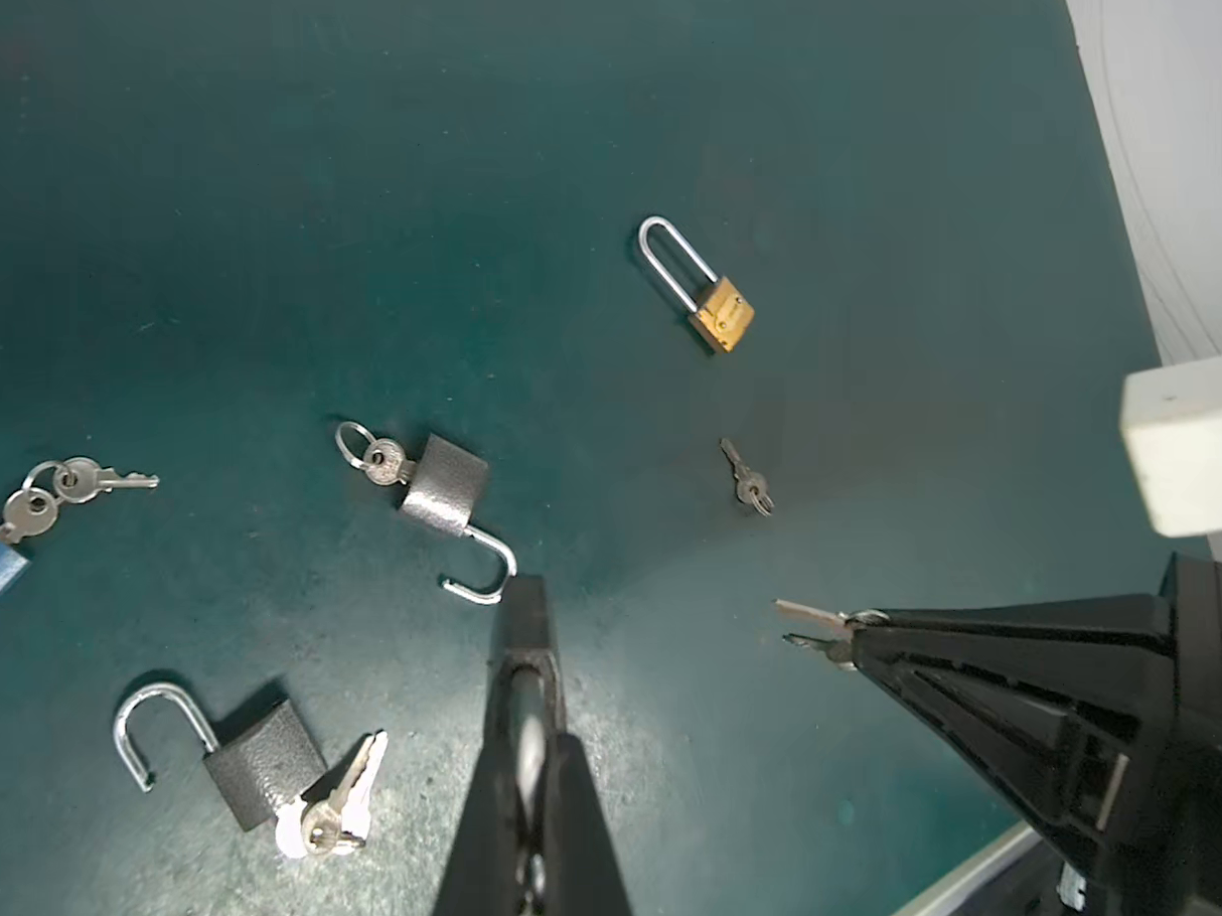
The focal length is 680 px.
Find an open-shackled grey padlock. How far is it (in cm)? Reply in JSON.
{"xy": [444, 482], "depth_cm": 26.9}
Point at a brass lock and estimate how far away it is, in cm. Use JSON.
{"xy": [720, 314], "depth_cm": 34.1}
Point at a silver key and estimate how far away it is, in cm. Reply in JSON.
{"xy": [82, 478], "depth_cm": 22.8}
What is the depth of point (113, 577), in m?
0.23
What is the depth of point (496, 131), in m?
0.32
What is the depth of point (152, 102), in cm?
25.6
